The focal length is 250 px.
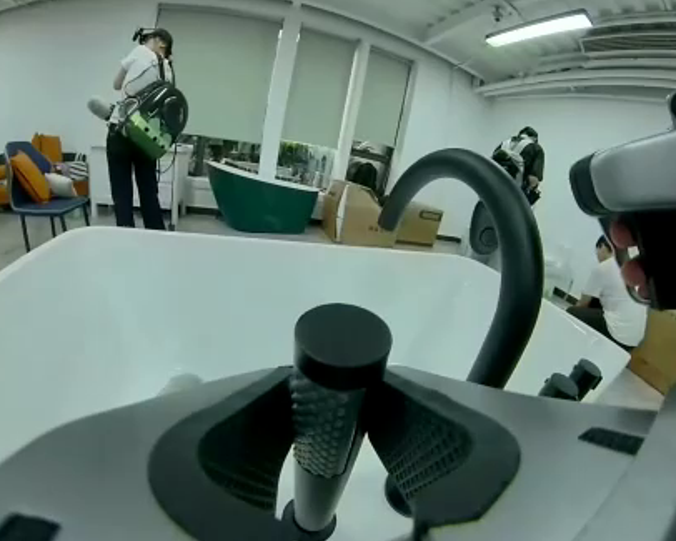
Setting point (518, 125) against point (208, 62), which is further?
point (518, 125)

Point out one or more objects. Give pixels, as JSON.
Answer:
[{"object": "black ring", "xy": [312, 526]}]

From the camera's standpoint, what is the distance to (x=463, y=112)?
312.8cm

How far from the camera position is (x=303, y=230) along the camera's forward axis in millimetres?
2622

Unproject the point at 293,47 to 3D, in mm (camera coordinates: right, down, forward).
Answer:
(-478, -2520, 2188)

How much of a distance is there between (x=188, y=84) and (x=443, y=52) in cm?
318.4

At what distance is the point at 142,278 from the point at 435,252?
10.442ft

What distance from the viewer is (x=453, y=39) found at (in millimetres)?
2232

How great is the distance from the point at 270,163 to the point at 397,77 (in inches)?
81.13

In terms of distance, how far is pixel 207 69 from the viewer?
6.826ft

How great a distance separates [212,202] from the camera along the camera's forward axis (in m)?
2.613

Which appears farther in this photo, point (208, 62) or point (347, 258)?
point (208, 62)

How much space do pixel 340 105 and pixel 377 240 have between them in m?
1.743

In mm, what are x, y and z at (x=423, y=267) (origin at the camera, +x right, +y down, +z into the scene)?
(334, -10, 958)

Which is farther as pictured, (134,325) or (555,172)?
(555,172)

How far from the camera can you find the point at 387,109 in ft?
9.532

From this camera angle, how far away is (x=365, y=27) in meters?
2.256

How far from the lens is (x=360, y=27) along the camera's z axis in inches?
88.26
